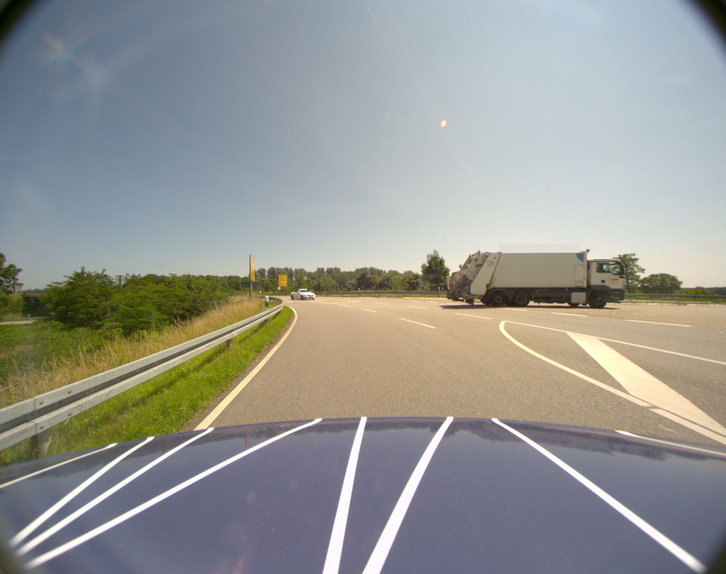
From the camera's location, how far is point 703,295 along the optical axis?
92.3 feet

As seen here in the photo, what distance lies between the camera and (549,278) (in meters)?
15.4

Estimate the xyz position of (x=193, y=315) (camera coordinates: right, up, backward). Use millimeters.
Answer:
(-13758, -2044, -20538)

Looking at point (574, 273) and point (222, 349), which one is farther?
point (574, 273)

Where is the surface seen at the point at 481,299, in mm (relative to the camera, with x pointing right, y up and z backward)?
(7445, -615, -16196)

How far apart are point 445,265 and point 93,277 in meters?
57.6

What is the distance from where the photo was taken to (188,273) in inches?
893

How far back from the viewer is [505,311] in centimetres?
1397

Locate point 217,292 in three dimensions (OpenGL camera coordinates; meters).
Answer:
(-12.63, -0.24, -21.92)

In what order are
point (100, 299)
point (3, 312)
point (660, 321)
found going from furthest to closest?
1. point (100, 299)
2. point (3, 312)
3. point (660, 321)

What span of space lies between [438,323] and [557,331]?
13.5 ft

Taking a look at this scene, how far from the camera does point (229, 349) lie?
6.19 m

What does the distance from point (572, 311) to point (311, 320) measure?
14.2 metres

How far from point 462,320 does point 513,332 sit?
3184mm

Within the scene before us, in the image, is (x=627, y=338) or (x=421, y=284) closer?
(x=627, y=338)

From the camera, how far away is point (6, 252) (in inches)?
1352

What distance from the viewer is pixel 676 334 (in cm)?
698

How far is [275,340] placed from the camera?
8.08 meters

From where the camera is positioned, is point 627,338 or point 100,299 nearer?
point 627,338

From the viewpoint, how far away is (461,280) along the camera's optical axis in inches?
648

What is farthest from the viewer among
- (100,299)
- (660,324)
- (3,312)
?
(100,299)

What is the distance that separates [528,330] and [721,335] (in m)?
4.26

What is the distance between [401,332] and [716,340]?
780 cm
